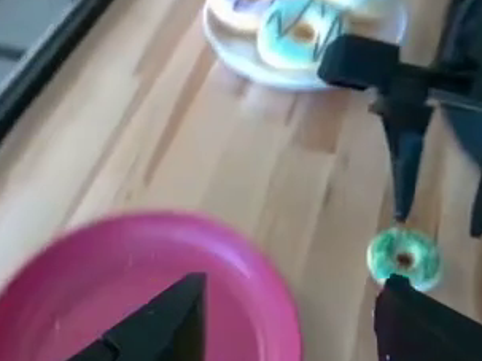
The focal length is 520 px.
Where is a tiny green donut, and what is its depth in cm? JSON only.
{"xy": [403, 253], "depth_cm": 35.1}
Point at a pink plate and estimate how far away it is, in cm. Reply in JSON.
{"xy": [107, 269], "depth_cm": 35.9}
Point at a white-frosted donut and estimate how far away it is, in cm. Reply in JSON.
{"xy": [304, 24], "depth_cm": 47.0}
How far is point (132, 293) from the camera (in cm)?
35.1
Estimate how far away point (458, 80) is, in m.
0.30
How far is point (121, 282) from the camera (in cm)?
35.6
